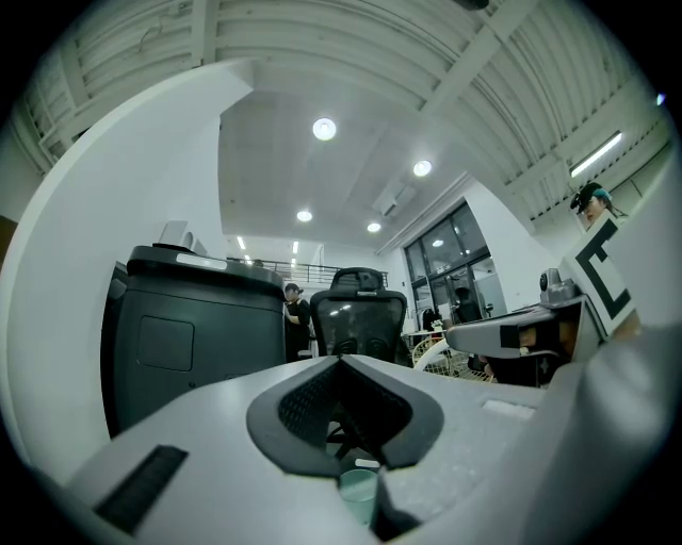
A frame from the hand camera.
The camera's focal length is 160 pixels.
Input: For this image, is the dark bin seen at column 197, row 335 less than 0.2 m away from the camera? (yes/no)
Output: no
Input: The dark bin seen at column 197, row 335 to the spot at pixel column 288, row 245, how far (m)? Round it. Number only.
Output: 6.5
Input: From this vantage point, how far off is the spot at pixel column 416, row 190 (m)? Round it. Number only.
Output: 4.8
Input: What distance separates the spot at pixel column 478, row 210 from the spot at pixel column 486, row 283 (m)? Round it. Number only.
Output: 2.2
Input: I'd like the distance from the camera to the spot at pixel column 468, row 146. Measure in m. Round it. Number only.
Output: 2.7
Input: How far away from the viewer does the spot at pixel column 287, row 234 sit (m)? Round it. Number only.
Output: 6.3
Input: Depth order question: does the spot at pixel column 486, row 283 come after the spot at pixel column 213, row 182 going away from the camera? (yes/no)
Output: yes
